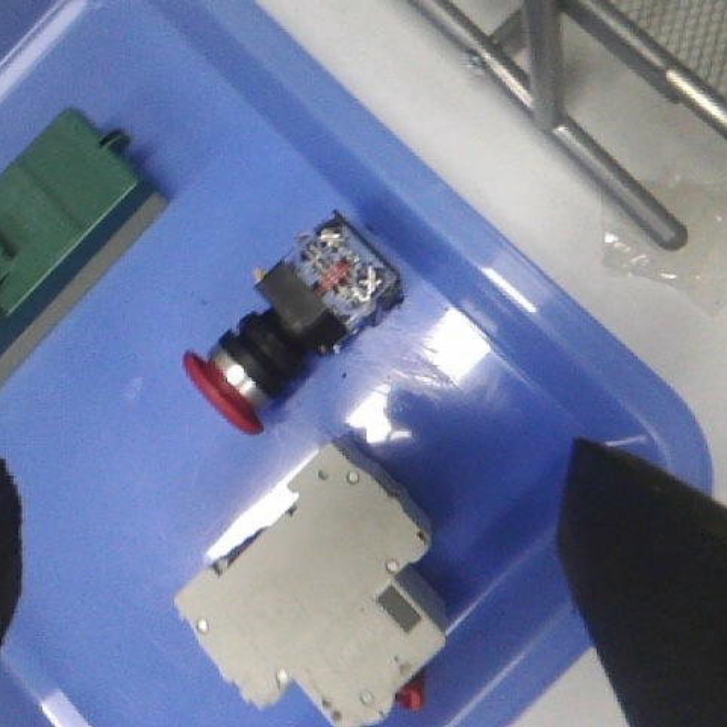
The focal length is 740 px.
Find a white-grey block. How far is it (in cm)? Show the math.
Pixel: (314, 599)
Edge pixels: (243, 695), (422, 512)
Apparent size = √((422 − 243)² + (695 − 512)²) = 256 px
Physical size ≈ 8.1 cm
Distance = focal length × physical size ÷ apparent size = 740 × 8.1 ÷ 256 = 23.4 cm
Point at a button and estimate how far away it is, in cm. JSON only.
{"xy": [290, 326], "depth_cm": 25.2}
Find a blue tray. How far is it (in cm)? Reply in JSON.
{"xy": [518, 379], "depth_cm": 26.1}
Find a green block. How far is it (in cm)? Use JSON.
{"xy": [0, 279], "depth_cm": 27.3}
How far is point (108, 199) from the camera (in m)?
0.269
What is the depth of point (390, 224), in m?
0.265
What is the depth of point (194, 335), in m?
0.288
